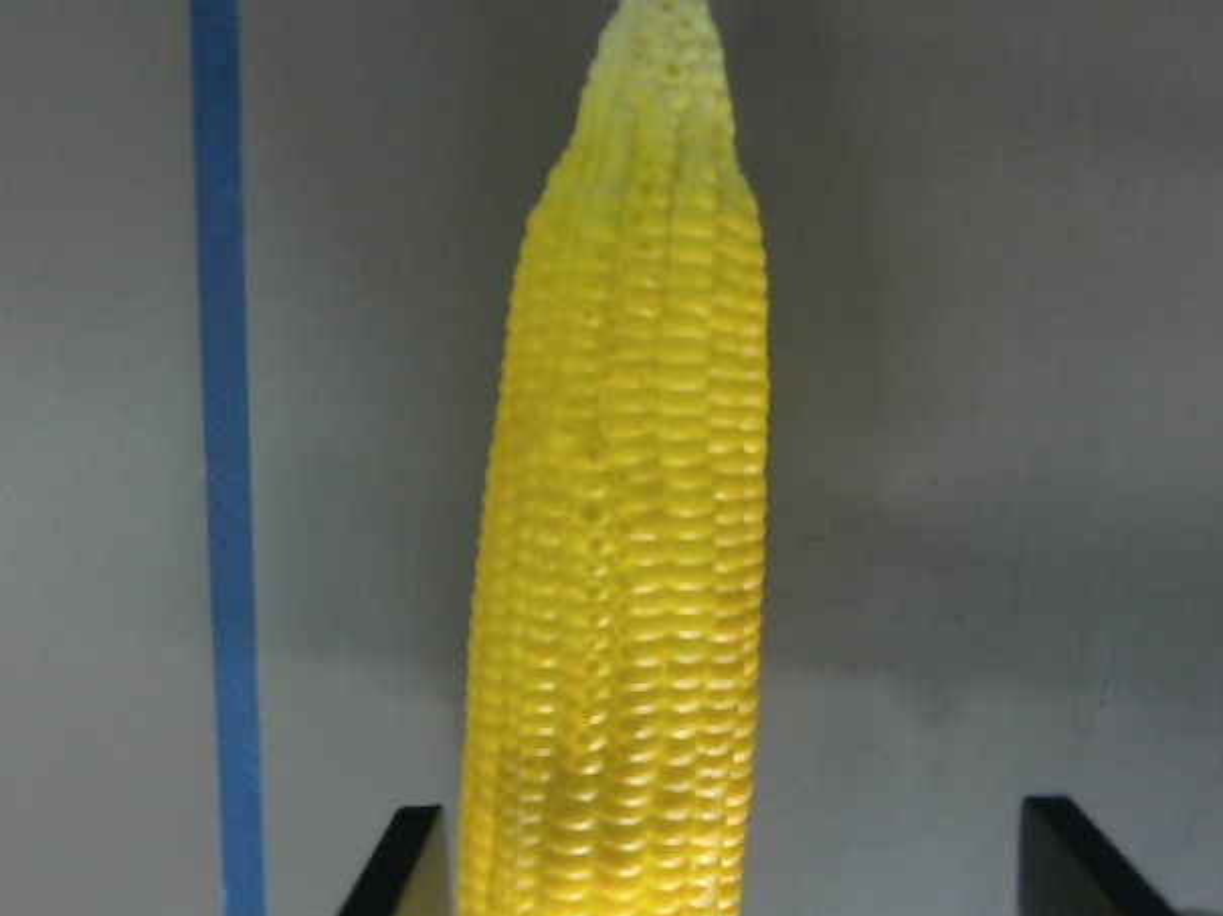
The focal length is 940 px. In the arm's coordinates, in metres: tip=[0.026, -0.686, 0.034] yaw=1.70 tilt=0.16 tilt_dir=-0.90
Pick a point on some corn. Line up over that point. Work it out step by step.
Corn: pixel (613, 668)
Spot straight below the gripper: (724, 824)
Error right in the picture ≈ -0.016 m
Error up in the picture ≈ 0.034 m
Picture right, in the arm's axes = (cos(yaw), sin(yaw)) = (cos(1.70), sin(1.70)) = (-0.129, 0.992)
Picture up, in the arm's axes = (-sin(yaw), cos(yaw)) = (-0.992, -0.129)
Move = error right × picture right + error up × picture up = -0.016 × (-0.129, 0.992) + 0.034 × (-0.992, -0.129) = (-0.032, -0.020) m
New position = tip + move = (0.026, -0.686) + (-0.032, -0.020) = (-0.006, -0.706) m
Length of the move = √((-0.032)² + (-0.020)²) = 0.038 m
Lined up before the move (within 0.02 m)? 0.038 ≥ 0.02, so no
